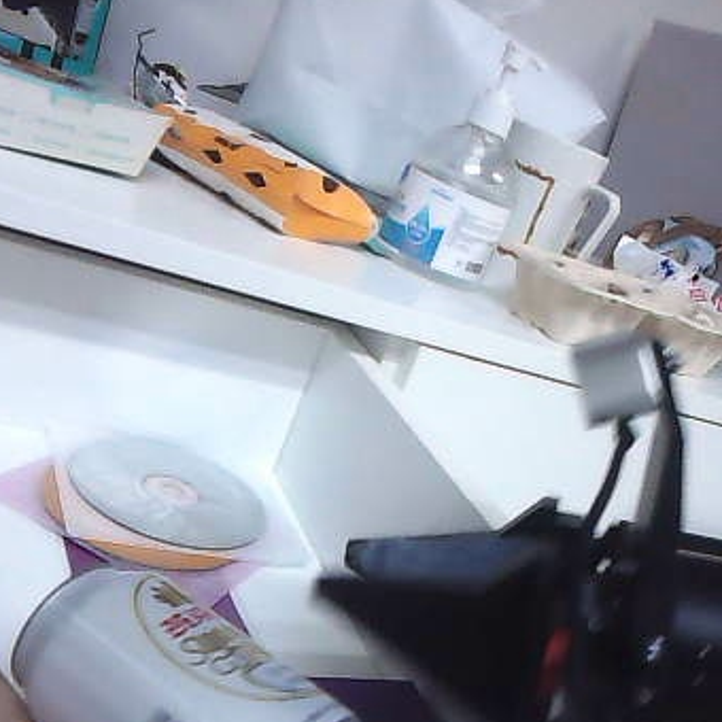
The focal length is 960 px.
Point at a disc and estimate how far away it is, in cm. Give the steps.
Pixel: (156, 487)
Opposite edges: (81, 450), (256, 538)
Apparent size = √((256 - 81)² + (538 - 450)²) = 196 px
Physical size ≈ 11.2 cm
Depth = focal length · physical size / apparent size = 960 · 11.2 / 196 = 54.9 cm
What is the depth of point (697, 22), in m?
1.293
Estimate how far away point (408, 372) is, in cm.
59.7
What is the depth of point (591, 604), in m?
0.279
